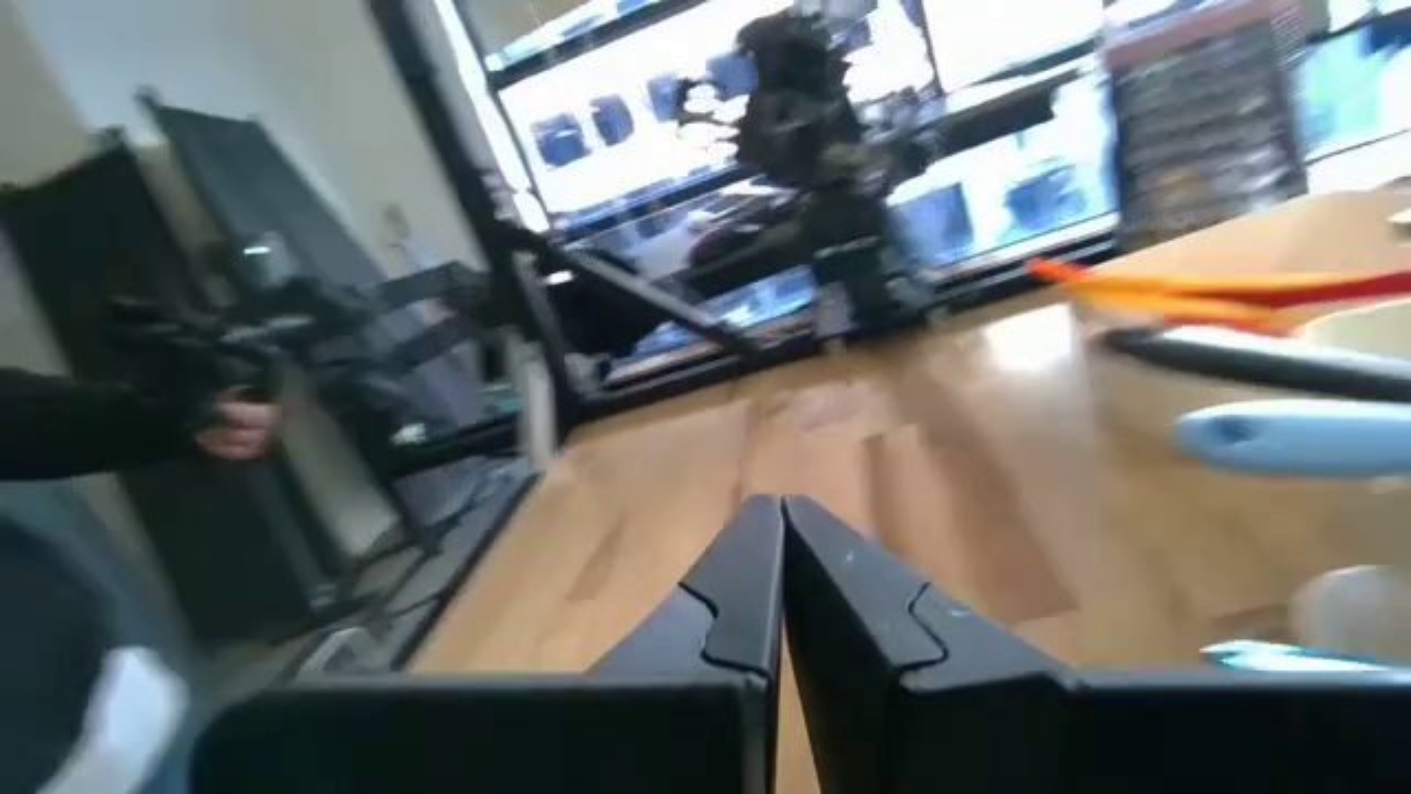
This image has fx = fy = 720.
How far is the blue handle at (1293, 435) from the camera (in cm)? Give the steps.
Physical size ≈ 2.0 cm
Endpoints: (1293, 400), (1293, 473)
Size in the image = 473 - 400 = 73 px
Depth = focal length · physical size / size in the image = 720 · 2.0 / 73 = 19.7 cm
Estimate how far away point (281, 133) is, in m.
3.335
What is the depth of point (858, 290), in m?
0.741
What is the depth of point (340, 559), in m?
2.991
